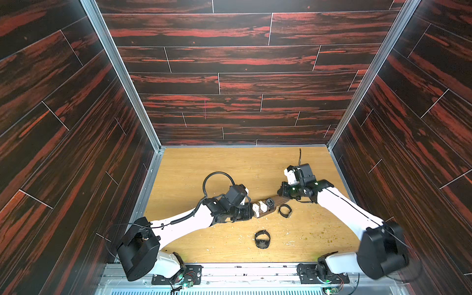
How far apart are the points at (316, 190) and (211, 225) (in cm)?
36.1
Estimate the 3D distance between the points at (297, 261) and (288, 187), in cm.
32.9
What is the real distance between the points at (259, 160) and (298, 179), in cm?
46.6
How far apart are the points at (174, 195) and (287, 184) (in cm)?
61.1
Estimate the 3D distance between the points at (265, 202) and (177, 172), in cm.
56.2
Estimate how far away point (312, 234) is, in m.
0.864
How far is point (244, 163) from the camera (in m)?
1.136
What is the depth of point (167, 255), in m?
0.592
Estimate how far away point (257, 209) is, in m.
0.847
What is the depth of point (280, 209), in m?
0.932
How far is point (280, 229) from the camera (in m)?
0.878
